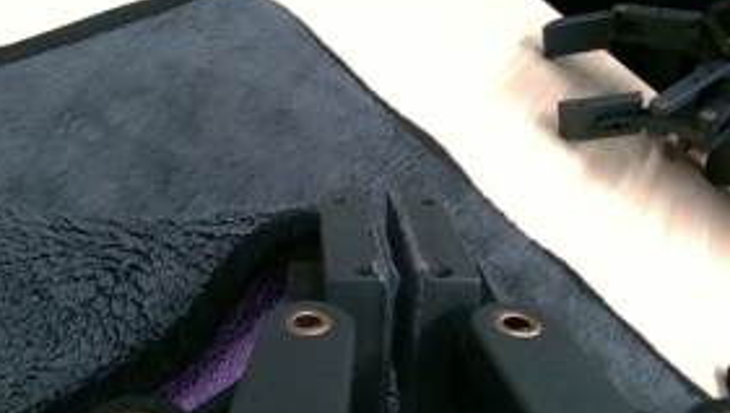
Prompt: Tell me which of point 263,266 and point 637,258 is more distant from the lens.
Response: Point 637,258 is further away.

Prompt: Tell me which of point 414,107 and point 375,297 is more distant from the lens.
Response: Point 414,107 is further away.

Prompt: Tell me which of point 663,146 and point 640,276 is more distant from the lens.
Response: Point 663,146 is further away.

